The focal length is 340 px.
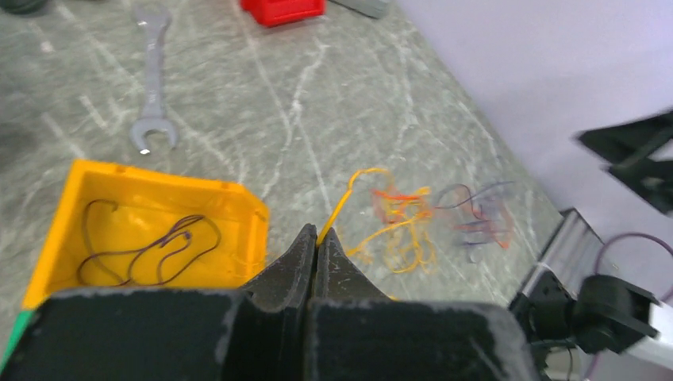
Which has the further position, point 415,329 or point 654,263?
point 654,263

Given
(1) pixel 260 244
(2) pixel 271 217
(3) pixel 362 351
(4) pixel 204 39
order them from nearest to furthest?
(3) pixel 362 351, (1) pixel 260 244, (2) pixel 271 217, (4) pixel 204 39

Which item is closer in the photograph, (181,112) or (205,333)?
(205,333)

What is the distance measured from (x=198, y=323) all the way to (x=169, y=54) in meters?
0.498

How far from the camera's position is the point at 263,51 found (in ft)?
1.676

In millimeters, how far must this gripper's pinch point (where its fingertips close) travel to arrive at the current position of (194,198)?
231

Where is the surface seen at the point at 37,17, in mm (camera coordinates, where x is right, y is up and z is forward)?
(-342, 200, 390)

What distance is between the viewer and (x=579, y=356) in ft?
1.771

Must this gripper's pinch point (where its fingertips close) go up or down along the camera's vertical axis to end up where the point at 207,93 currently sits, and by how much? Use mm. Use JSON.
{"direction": "up", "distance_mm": 147}

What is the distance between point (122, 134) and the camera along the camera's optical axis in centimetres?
38.1

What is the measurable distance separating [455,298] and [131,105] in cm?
49.2

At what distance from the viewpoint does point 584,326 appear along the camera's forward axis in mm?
434

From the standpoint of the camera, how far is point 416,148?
57.1cm

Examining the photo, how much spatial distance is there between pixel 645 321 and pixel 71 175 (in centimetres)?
62.2

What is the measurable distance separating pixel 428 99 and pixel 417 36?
16.1 centimetres

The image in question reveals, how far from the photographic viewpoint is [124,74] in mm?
408

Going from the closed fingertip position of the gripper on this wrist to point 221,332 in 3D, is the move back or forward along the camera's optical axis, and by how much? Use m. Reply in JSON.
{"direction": "back", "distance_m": 0.117}

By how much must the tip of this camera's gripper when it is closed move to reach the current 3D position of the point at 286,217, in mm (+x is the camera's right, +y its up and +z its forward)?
(-55, -13, 279)

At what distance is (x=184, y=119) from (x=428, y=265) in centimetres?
38.2

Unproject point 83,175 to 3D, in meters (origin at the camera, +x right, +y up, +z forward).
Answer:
(-0.208, 0.014, 0.280)

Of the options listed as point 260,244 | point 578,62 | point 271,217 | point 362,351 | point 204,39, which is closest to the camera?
point 362,351

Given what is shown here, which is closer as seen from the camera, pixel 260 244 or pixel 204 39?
pixel 260 244

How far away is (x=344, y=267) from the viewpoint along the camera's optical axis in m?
0.096

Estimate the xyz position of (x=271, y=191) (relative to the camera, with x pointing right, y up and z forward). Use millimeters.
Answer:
(-80, 1, 432)

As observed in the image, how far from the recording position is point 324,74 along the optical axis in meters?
0.548

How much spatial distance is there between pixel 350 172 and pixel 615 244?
580 millimetres

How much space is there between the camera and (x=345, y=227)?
0.458 meters
